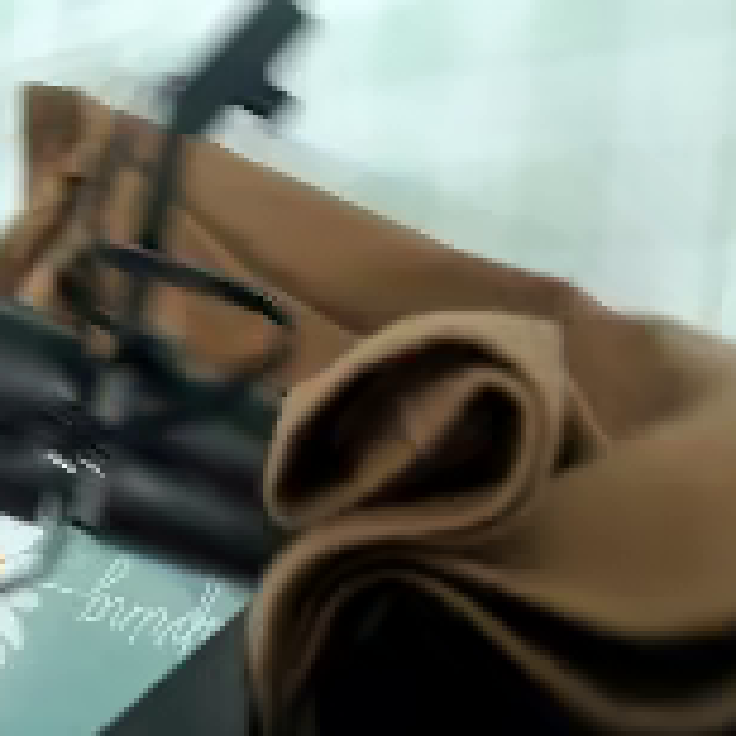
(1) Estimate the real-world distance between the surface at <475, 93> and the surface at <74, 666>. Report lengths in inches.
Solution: Between the surface at <475, 93> and the surface at <74, 666>, the distance is 13.5 inches.
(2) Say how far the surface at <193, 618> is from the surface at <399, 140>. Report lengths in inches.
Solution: The straight-line distance between the surface at <193, 618> and the surface at <399, 140> is 9.5 inches.
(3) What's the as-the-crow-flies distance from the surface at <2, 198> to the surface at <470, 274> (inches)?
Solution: The vector from the surface at <2, 198> to the surface at <470, 274> has a length of 13.1 inches.
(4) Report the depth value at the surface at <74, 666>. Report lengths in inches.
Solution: Seen from the camera, the surface at <74, 666> lies at a depth of 21.7 inches.
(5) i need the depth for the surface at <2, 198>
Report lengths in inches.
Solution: The z-distance from the camera to the surface at <2, 198> is 25.4 inches.
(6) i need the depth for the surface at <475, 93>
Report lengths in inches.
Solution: The surface at <475, 93> appears at a camera distance of 18.5 inches.
